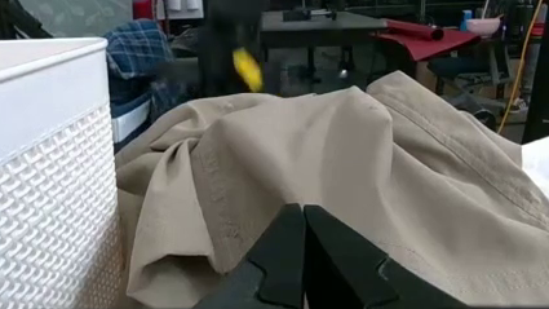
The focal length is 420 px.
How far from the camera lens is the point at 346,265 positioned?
2.85 inches

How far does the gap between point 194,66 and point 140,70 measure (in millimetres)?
57

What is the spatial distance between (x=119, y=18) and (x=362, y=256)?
2.677 meters

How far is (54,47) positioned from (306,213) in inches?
5.99

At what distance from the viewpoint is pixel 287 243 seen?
8.0cm

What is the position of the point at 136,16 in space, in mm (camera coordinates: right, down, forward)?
(-841, -841, 2528)

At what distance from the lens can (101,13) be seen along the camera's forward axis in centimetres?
241.6

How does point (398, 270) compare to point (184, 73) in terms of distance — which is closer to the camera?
point (398, 270)

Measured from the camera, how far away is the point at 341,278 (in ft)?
0.229

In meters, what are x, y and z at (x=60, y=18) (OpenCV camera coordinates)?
(-1.231, -0.778, 2.368)

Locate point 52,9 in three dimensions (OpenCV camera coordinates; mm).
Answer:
(-1263, -822, 2343)

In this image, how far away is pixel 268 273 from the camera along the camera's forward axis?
68 mm

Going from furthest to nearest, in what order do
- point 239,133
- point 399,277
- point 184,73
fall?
point 184,73 → point 239,133 → point 399,277

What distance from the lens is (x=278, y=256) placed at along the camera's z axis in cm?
7.5

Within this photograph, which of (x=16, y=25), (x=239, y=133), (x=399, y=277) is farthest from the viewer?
(x=16, y=25)

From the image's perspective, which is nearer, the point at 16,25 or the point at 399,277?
the point at 399,277

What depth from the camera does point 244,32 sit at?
1.465 feet

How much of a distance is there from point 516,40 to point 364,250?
310.0 cm

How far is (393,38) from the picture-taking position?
267.8 centimetres

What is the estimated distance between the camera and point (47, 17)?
234.9 cm

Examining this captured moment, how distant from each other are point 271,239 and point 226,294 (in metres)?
0.022

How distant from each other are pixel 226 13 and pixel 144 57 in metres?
0.100
